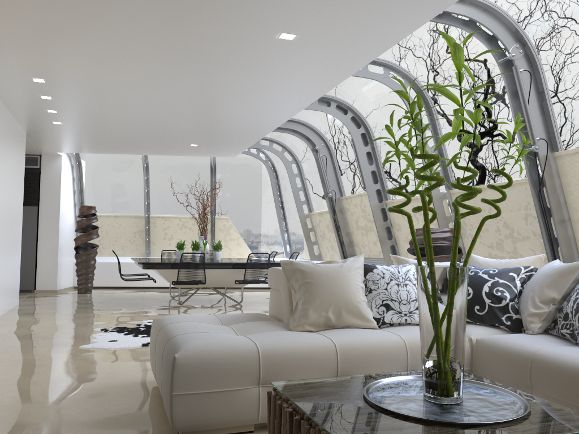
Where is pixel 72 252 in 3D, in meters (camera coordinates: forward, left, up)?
(11.42, 4.94, -0.80)

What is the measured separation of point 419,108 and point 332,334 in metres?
1.56

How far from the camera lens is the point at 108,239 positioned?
39.2 ft

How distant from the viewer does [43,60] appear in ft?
16.9

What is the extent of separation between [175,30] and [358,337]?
10.2ft

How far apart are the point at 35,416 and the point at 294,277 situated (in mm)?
1777

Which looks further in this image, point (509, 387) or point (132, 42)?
point (132, 42)

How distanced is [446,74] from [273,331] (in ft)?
12.8

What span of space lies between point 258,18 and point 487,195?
3.21m

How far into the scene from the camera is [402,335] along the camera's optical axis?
3081mm

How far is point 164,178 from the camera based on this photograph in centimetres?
1181

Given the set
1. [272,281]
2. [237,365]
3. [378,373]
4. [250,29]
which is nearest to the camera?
[378,373]

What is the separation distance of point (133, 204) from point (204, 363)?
9919 mm

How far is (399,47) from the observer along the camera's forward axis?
220 inches

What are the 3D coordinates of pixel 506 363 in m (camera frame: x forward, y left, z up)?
(2.86, -1.24, -0.83)

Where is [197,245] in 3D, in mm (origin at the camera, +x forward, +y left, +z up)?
(8837, 1629, -503)

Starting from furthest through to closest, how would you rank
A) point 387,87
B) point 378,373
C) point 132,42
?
point 387,87 → point 132,42 → point 378,373

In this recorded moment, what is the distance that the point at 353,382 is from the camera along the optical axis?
7.18 feet

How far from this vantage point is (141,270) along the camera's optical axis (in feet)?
38.1

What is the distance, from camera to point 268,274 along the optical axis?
408 cm

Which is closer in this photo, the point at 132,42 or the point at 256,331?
the point at 256,331

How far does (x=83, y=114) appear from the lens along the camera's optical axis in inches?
288

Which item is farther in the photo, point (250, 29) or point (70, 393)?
point (250, 29)
